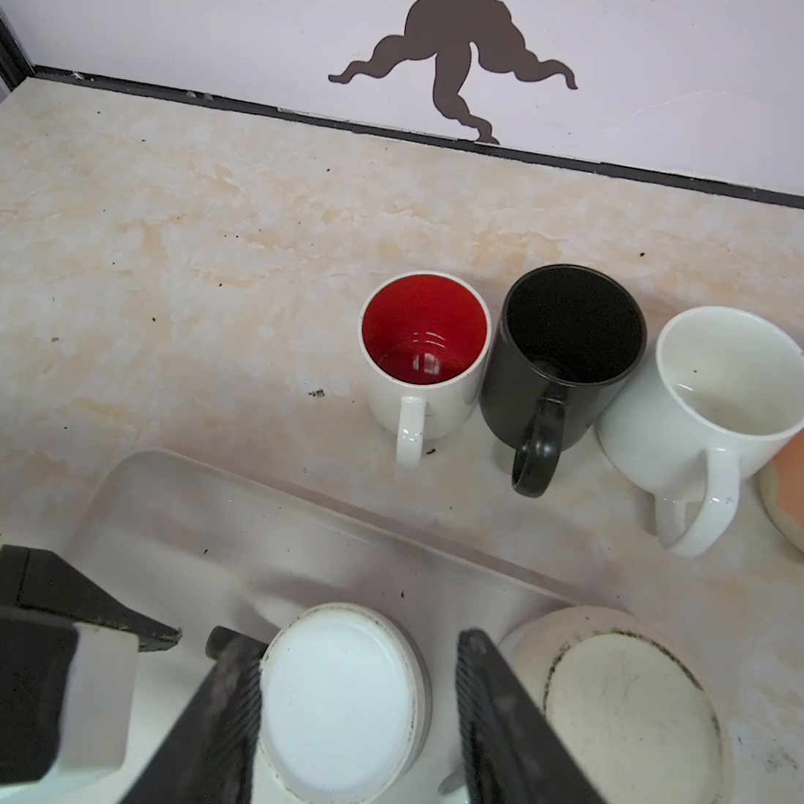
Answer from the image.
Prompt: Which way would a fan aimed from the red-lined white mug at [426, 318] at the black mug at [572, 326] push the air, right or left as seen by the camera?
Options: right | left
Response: right

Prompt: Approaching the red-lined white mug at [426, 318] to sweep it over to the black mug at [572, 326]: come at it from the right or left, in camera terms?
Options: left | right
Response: left

